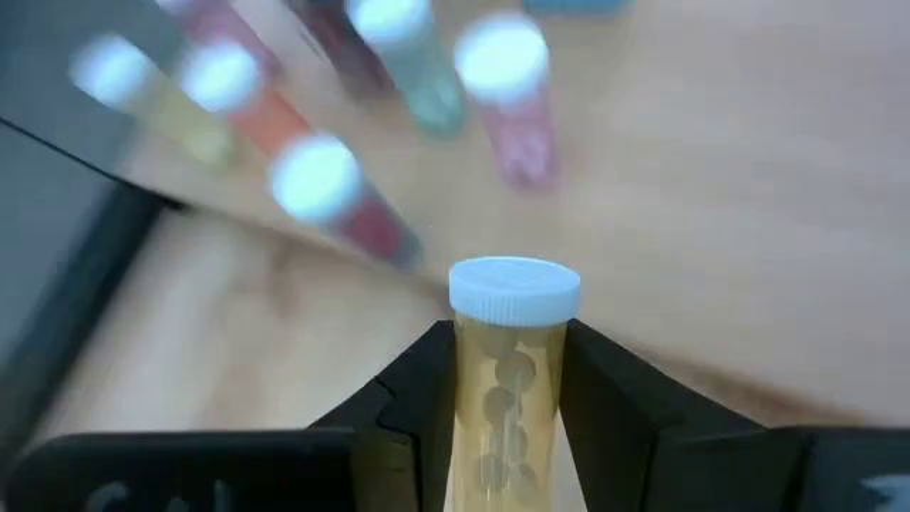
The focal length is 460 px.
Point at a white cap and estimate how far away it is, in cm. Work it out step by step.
Pixel: (515, 286)
Endpoints: (450, 292), (579, 292)
Apparent span = 579 - 450 = 129 px
True span ~ 2.5 cm
Distance = focal length * true span / apparent span = 460 * 2.5 / 129 = 8.9 cm
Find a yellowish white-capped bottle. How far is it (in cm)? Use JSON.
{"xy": [508, 373], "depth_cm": 8.9}
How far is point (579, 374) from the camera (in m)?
0.08
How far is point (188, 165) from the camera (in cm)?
23.9
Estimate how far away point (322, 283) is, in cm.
24.7
